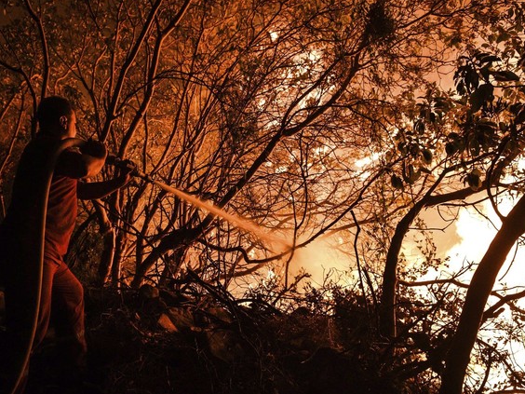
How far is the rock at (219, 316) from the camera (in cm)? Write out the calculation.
Edges: (206, 310), (232, 318)
Actual size ≈ 34.4 cm
Apparent size = sqrt((232 - 206)^2 + (318 - 310)^2) = 27 px
Focal length ≈ 370 px
Distance = focal length * actual size / apparent size = 370 * 34.4 / 27 = 471.4 cm
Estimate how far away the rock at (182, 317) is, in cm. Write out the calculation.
Edges: (166, 315), (193, 315)
Actual size ≈ 31.4 cm
Apparent size = 193 - 166 = 27 px
Distance = focal length * actual size / apparent size = 370 * 31.4 / 27 = 430.3 cm
